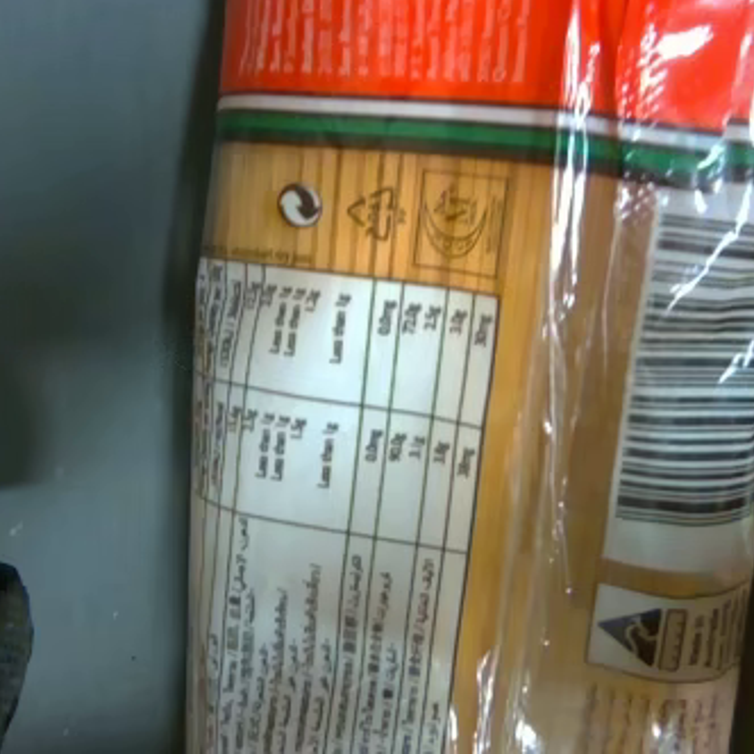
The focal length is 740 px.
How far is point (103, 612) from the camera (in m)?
0.121
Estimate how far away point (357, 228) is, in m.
0.087
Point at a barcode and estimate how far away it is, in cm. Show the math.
Pixel: (693, 416)
Edge pixels: (684, 523), (711, 197)
Apparent size = √((711 − 684)² + (523 − 197)²) = 327 px
Physical size ≈ 3.7 cm
Distance = focal length × physical size ÷ apparent size = 740 × 3.7 ÷ 327 = 8.4 cm
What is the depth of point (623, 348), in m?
0.081
